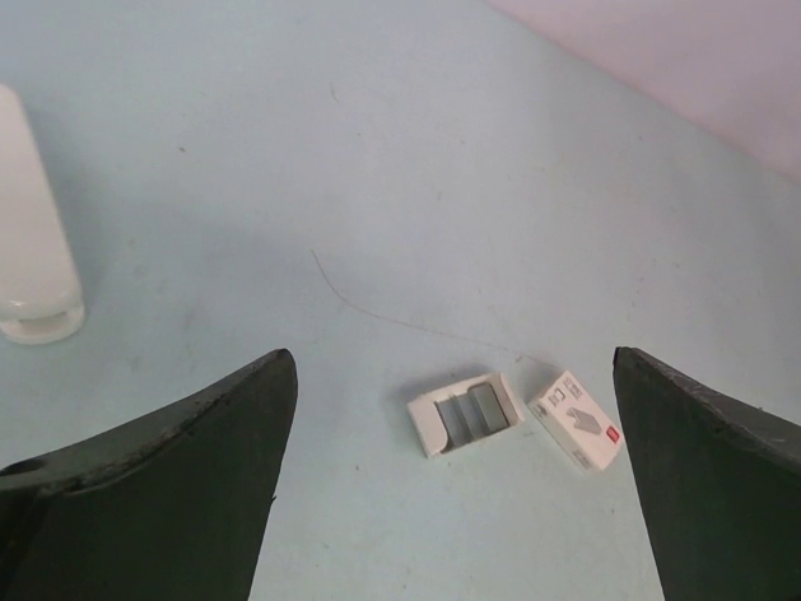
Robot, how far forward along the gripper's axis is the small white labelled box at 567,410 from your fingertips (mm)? approximately 68 millimeters
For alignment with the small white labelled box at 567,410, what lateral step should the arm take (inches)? 2.5 inches right
